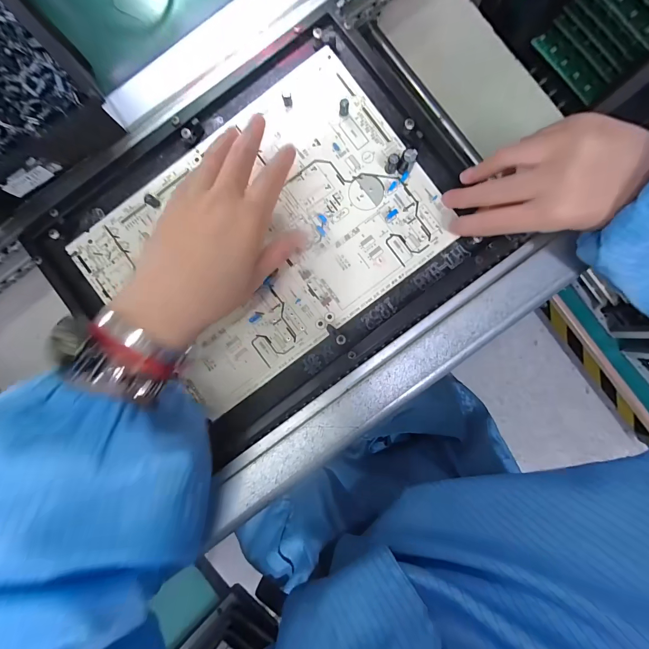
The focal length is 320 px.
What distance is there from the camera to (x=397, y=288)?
10.83 inches

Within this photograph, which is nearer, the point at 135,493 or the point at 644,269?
the point at 135,493

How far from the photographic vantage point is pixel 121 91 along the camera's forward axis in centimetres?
28.0

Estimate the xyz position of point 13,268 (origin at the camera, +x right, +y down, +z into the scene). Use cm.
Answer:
(-30.1, -5.4, 31.2)

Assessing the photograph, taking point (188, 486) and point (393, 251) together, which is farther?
point (393, 251)

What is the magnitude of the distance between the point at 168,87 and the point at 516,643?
17.47 inches

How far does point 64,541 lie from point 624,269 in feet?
1.166

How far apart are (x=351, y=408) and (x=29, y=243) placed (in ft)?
1.015

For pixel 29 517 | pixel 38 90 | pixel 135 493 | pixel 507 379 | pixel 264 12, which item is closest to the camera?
pixel 29 517

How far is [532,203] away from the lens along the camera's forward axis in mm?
209

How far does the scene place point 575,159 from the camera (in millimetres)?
190

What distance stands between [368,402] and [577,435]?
1.150 m

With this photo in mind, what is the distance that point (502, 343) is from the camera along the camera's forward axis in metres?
1.020

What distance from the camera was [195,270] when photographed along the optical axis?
175 millimetres

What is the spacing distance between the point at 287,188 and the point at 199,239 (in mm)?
126

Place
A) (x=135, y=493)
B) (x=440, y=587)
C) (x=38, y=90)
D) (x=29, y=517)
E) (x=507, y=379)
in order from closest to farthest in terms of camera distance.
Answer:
(x=29, y=517), (x=135, y=493), (x=440, y=587), (x=38, y=90), (x=507, y=379)

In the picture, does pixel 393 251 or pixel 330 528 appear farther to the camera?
pixel 330 528

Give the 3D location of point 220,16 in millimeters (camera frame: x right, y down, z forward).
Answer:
(-93, -273, 286)

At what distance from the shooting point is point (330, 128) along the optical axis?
0.910ft

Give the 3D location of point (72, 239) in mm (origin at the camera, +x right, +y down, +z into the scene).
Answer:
(-222, -75, 284)

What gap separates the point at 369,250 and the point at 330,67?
161 millimetres

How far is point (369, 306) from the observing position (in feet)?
0.902

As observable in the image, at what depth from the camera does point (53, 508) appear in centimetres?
13.8
